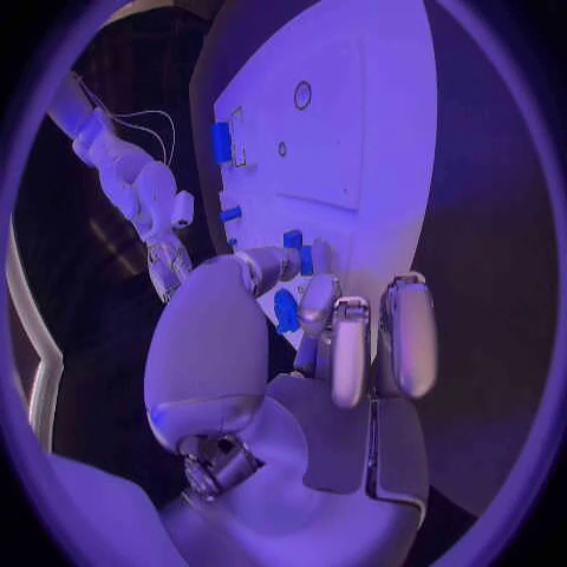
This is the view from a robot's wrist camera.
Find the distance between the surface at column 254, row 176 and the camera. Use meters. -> 0.210 m
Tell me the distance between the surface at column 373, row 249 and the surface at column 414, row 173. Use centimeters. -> 5.9 cm
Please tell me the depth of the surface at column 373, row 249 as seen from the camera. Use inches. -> 4.7 in
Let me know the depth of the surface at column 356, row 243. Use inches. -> 5.1 in
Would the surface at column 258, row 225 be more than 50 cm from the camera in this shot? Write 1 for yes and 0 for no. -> 0
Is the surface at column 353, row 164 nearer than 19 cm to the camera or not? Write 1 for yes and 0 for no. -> 1
